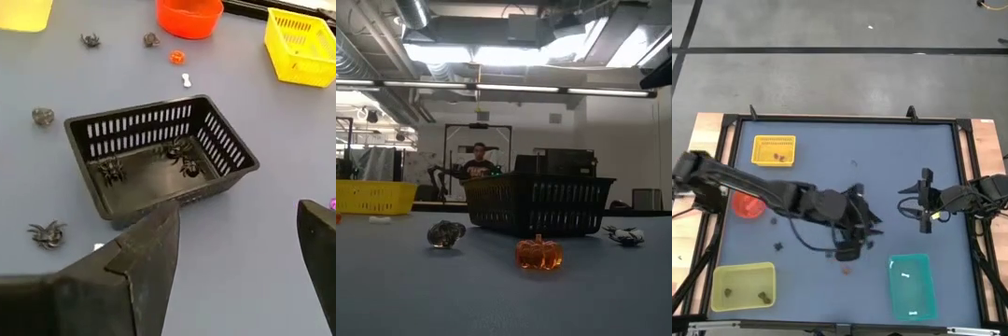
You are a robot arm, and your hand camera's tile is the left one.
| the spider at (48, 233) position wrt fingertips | Left 6 inches / down 3 inches / forward 5 inches |
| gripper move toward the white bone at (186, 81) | Left 2 inches / up 1 inch / forward 14 inches |
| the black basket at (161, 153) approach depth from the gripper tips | 9 inches |
